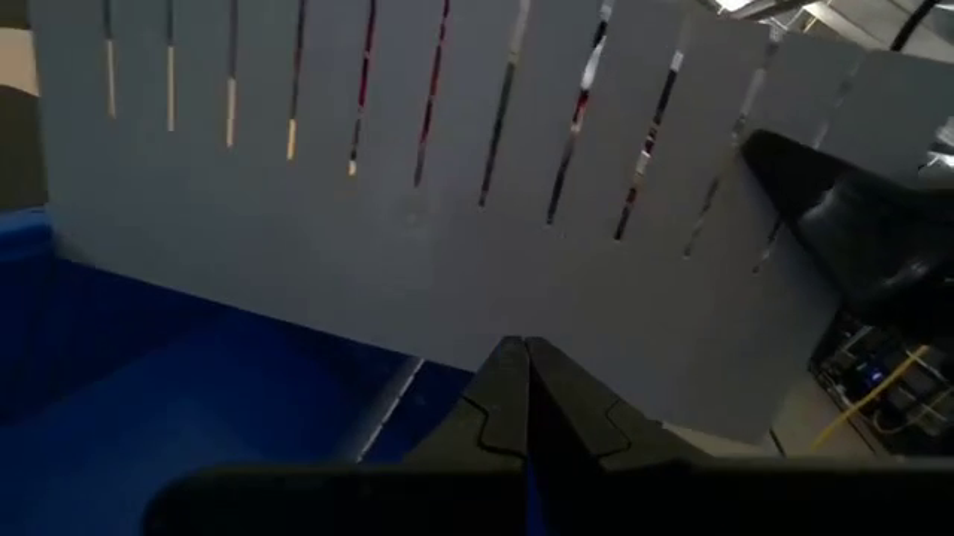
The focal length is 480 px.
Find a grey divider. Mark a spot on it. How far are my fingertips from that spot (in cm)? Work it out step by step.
Where the fingertips would meet: at (525, 356), depth ≈ 11.0 cm
Grey divider: at (594, 168), depth ≈ 22.2 cm
Ahead = object depth − fingertip depth = 22.2 − 11.0 = 11.2 cm
Right of the fingertips ≈ 4.2 cm
Down from the fingertips ≈ -6.7 cm
Distance = √(ahead² + right² + down²) = √(11.2² + 4.2² + (-6.7)²) = 13.7 cm
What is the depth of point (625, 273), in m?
0.237
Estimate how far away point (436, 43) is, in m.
0.208
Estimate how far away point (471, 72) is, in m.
0.211
